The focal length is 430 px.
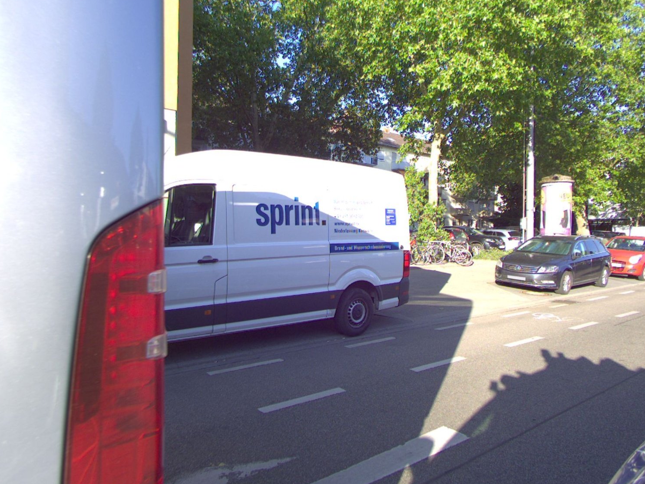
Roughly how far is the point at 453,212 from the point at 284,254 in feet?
215

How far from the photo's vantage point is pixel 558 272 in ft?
36.8

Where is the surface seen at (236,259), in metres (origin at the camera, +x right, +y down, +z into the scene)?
(-1.07, 0.21, 5.31)

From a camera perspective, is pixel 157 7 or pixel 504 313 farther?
pixel 504 313

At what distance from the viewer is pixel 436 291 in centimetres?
1042

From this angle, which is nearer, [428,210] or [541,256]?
[541,256]

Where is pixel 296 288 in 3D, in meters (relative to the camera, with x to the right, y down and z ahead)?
(-0.36, 0.61, 5.86)

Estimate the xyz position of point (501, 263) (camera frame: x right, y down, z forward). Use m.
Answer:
(4.93, 0.58, 12.20)

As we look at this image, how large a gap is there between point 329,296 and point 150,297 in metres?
2.47

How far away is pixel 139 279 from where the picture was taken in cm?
459

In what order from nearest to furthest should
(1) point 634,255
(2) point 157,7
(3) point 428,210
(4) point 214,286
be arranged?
(2) point 157,7 < (4) point 214,286 < (1) point 634,255 < (3) point 428,210

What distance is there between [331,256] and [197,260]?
199 cm

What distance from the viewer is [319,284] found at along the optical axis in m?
6.08

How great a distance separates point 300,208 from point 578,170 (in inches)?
1060

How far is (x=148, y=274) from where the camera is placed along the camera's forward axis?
4.65 meters

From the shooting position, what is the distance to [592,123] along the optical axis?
26619mm

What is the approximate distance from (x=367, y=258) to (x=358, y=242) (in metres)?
0.30

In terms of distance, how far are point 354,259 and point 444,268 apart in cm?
941

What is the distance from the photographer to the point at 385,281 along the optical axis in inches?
271

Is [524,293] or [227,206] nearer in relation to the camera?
[227,206]

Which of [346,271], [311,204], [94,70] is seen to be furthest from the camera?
[346,271]

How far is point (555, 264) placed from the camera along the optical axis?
37.1 feet

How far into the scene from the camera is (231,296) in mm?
5282
